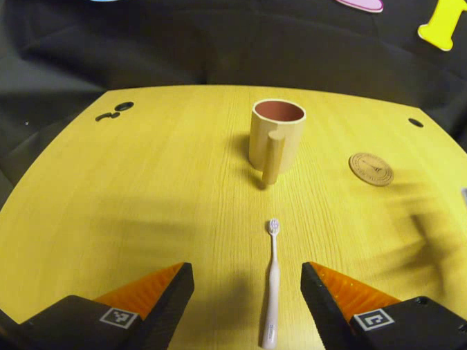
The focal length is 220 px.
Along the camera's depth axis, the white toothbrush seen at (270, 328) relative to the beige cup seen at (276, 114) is closer.
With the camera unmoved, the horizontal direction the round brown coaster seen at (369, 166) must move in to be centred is left.
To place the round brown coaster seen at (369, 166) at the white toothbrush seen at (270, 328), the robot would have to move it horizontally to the left in the image.
